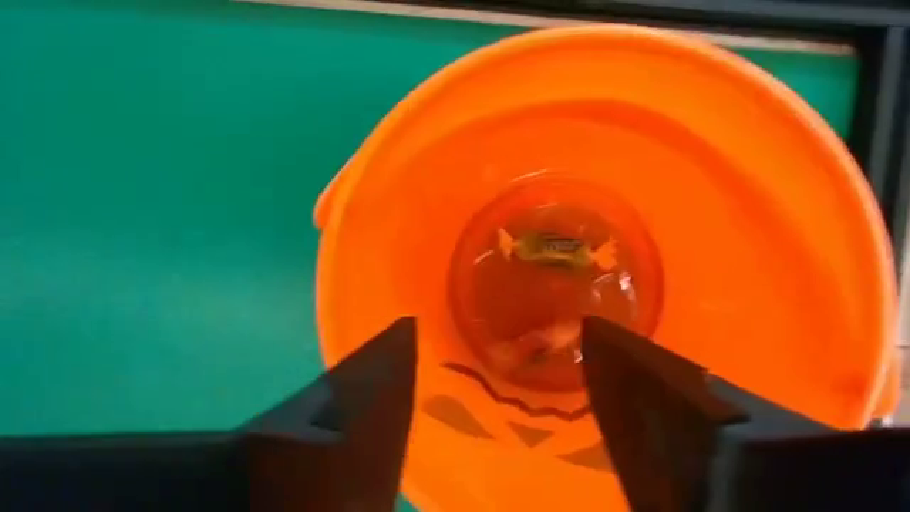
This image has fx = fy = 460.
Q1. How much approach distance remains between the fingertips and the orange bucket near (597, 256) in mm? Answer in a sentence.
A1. Looking down the gripper's axis, the fingertips are behind the orange bucket near (597, 256) by 121 mm.

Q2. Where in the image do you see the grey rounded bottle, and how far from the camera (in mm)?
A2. I can't find the grey rounded bottle in this picture.

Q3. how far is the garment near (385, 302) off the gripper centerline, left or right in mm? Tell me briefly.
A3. I don't see any garment in this image.

